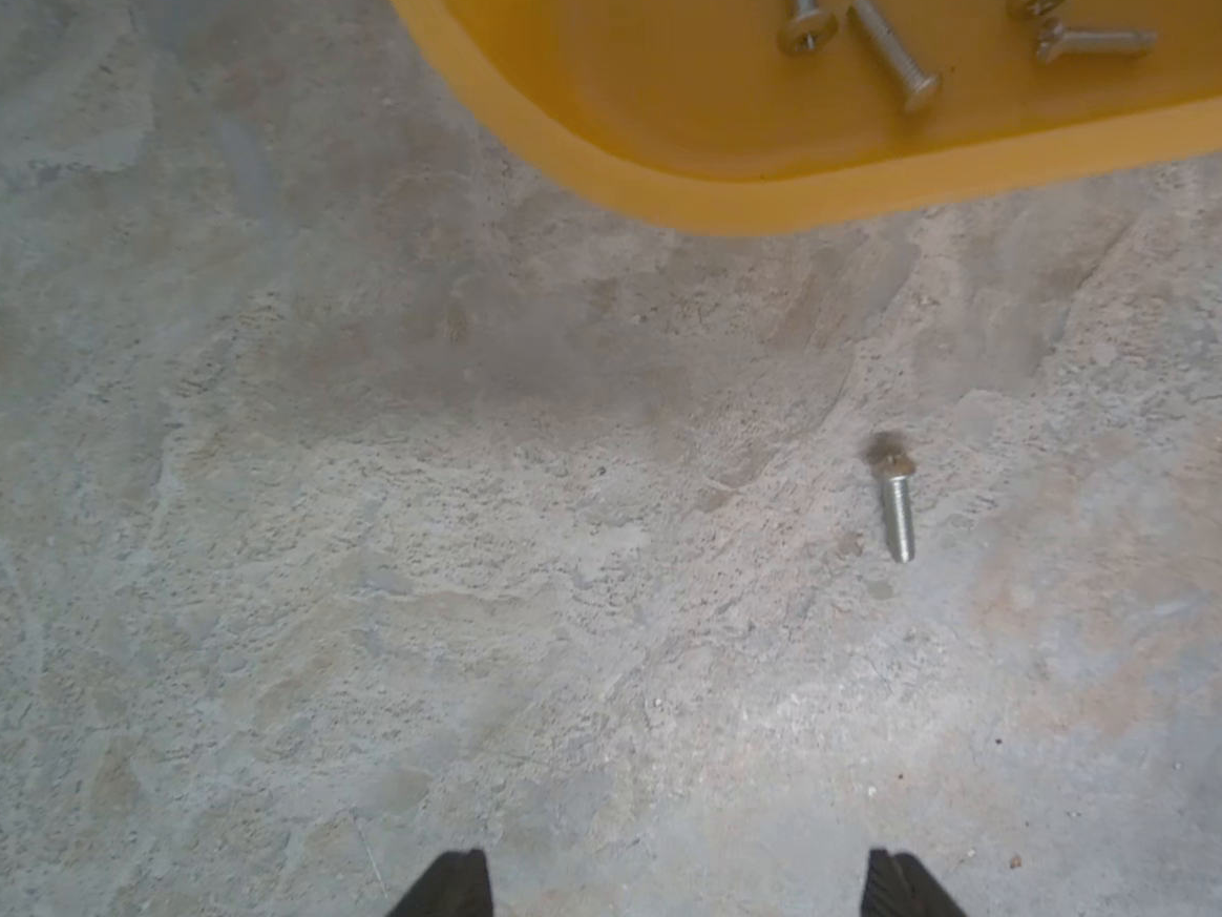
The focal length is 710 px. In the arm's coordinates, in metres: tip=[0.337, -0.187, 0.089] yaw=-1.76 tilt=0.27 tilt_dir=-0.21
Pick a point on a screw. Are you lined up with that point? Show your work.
Screw: at (923, 85)
Going straight down, the gripper lands at: (689, 625)
Error right in the image ≈ 0.046 m
Error up in the image ≈ 0.109 m
Image right, in the arm's axes = (cos(yaw), sin(yaw)) = (cos(-1.76), sin(-1.76)) = (-0.188, -0.982)
Image up, in the arm's axes = (-sin(yaw), cos(yaw)) = (0.982, -0.188)
Move = error right × image right + error up × image up = 0.046 × (-0.188, -0.982) + 0.109 × (0.982, -0.188) = (0.098, -0.066) m
Goal = tip + move = (0.337, -0.187) + (0.098, -0.066) = (0.435, -0.253) m
Length of the move = √(0.098² + (-0.066)²) = 0.118 m
Lined up (within 0.02 m)? 0.118 ≥ 0.02, so no
